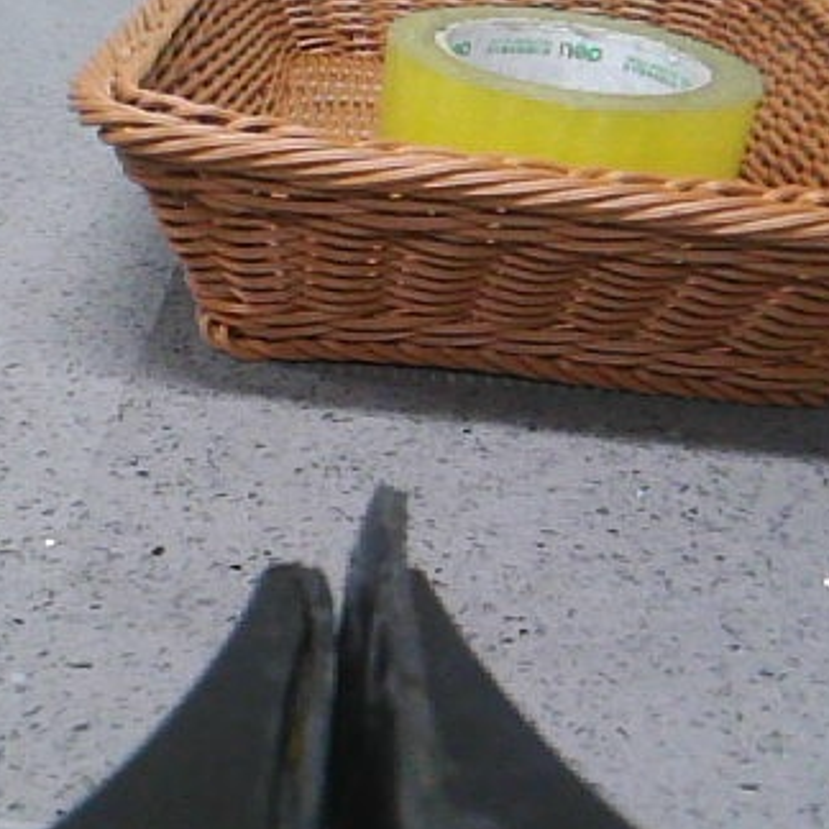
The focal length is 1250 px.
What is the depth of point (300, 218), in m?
0.28
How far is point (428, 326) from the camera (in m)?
0.30
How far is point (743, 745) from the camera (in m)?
0.21
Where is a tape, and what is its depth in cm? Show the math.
Location: (482, 80)
Edge pixels: (384, 65), (752, 111)
Size in pixels = sqrt((752 - 384)^2 + (111 - 65)^2) = 371 px
True size ≈ 10.3 cm
Depth = focal length * true size / size in pixels = 1250 * 10.3 / 371 = 34.7 cm
